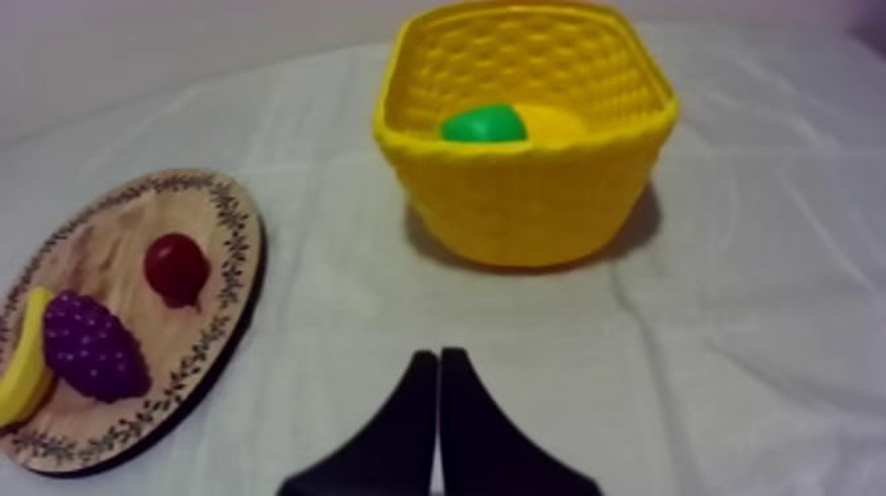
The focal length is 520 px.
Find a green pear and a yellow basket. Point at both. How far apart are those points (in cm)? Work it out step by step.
Green pear: at (484, 124), depth ≈ 35.4 cm
Yellow basket: at (528, 198), depth ≈ 27.2 cm
Gap across the image ≈ 6.3 cm
Depth gap = 35.4 - 27.2 = 8.2 cm
Straight-line distance = √(gap across the image² + depth gap²) = √(6.3² + 8.2²) = 10.3 cm
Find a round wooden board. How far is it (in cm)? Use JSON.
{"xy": [118, 238], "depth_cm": 39.5}
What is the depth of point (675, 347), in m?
0.28
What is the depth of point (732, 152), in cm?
39.1
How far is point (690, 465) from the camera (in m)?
0.23
